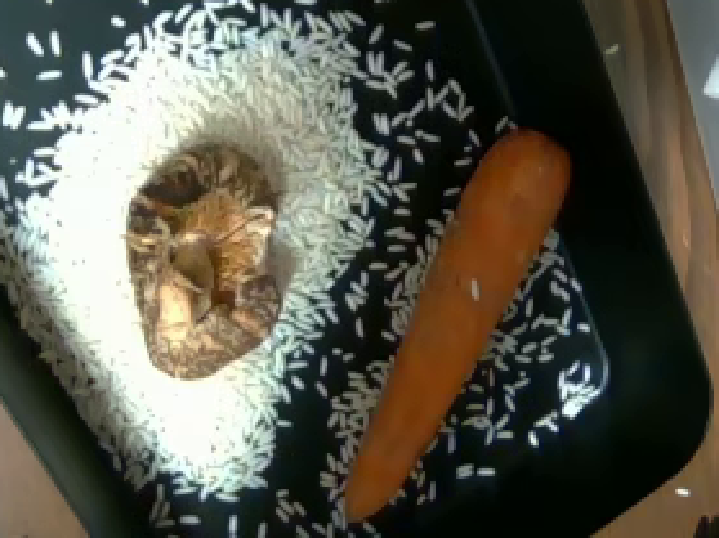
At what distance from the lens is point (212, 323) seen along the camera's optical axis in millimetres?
229

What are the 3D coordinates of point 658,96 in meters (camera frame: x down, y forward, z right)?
(-0.061, 0.302, 0.105)

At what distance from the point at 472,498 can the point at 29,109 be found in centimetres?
19.7

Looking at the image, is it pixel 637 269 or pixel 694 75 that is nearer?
pixel 637 269

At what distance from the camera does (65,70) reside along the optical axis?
223 millimetres

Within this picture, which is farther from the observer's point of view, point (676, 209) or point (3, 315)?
point (676, 209)

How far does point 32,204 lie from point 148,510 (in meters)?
0.101

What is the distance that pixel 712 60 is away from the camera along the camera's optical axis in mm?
295

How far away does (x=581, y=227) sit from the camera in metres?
0.286

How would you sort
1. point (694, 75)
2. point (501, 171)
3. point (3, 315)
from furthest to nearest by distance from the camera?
point (694, 75), point (501, 171), point (3, 315)

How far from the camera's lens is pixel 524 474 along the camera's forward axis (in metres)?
0.307

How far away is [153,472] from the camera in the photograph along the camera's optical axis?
0.254 meters

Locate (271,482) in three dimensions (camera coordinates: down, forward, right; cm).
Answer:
(6.9, 27.0, -2.9)

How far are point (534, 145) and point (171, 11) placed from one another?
0.372 ft

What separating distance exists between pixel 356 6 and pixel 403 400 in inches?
4.79

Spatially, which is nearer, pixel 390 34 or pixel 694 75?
pixel 390 34

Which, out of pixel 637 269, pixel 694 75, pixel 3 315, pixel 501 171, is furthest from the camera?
pixel 694 75

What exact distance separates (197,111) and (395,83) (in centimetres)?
6.3

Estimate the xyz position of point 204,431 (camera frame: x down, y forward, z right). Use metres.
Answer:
(0.050, 0.257, -0.048)

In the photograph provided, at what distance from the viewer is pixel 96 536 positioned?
0.240 meters

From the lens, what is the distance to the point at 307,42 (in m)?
0.247

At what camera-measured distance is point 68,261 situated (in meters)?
0.232

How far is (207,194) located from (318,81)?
0.053 m
